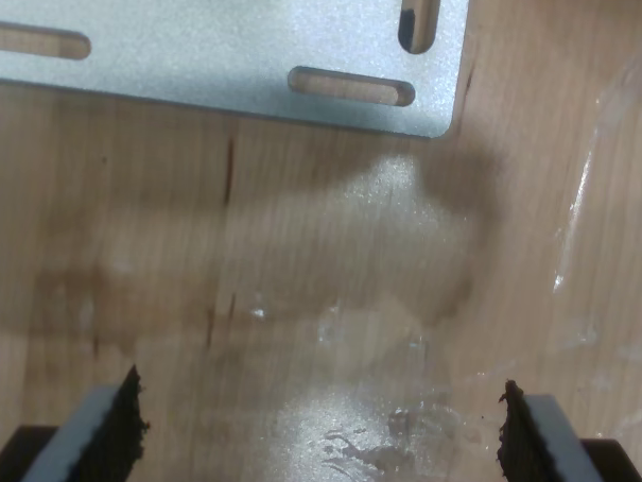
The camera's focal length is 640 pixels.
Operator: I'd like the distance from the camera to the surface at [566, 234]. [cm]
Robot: 17.9cm.
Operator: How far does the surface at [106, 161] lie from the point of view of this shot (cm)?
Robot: 16.0cm.
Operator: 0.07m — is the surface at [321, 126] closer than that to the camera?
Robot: No.
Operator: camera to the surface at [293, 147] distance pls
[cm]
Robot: 16.5cm.
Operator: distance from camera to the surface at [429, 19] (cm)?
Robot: 16.2cm.
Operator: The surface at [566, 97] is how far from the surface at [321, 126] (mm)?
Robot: 66mm.
